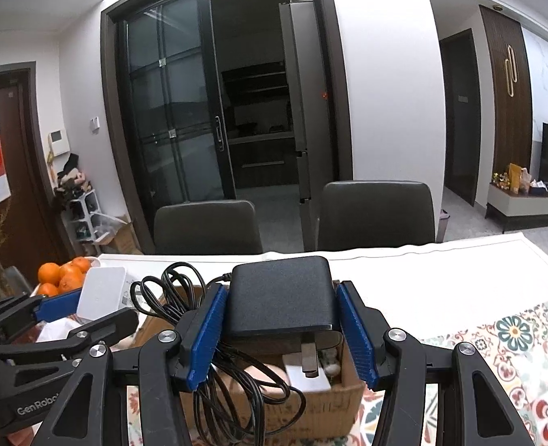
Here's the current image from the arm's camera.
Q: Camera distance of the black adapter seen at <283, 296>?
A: approx. 4.2 in
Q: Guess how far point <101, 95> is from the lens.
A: approx. 50.0 in
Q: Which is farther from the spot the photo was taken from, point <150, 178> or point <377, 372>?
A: point <150, 178>
